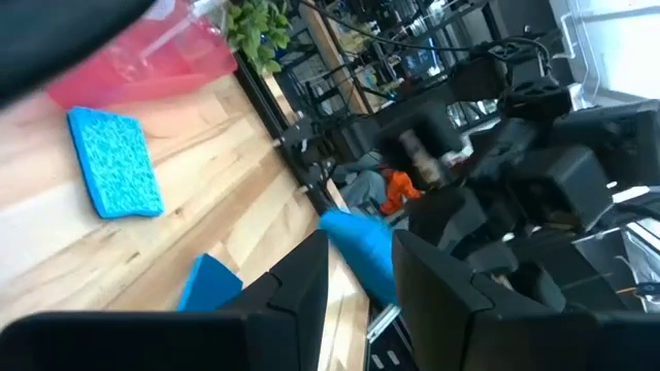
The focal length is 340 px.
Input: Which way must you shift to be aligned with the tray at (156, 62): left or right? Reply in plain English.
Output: The tray at (156, 62) lies to the gripper's left.
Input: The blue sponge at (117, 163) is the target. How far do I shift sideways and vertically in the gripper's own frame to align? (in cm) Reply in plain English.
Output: Aligning the claw with the blue sponge at (117, 163) in the gripper's own frame takes 20.9cm to the left and 2.7cm down.
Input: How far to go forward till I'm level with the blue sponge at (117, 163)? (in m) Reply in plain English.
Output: The axial distance from the jaws to the blue sponge at (117, 163) is 0.198m.
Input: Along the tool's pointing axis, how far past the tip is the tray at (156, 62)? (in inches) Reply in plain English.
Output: The tray at (156, 62) lies ahead of the gripper tips, along the gripper axis, by 12.7in.
